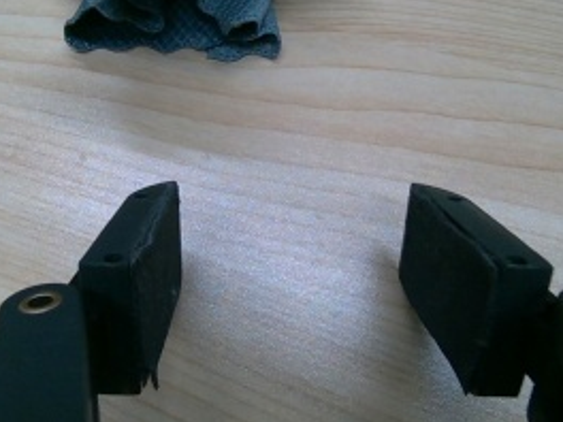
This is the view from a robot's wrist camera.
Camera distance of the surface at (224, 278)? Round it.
The depth is 4 inches.
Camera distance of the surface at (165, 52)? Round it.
The depth is 6 inches.
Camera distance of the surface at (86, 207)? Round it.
The depth is 4 inches.
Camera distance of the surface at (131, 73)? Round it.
The depth is 5 inches.
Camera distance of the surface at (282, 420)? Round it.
The depth is 4 inches.
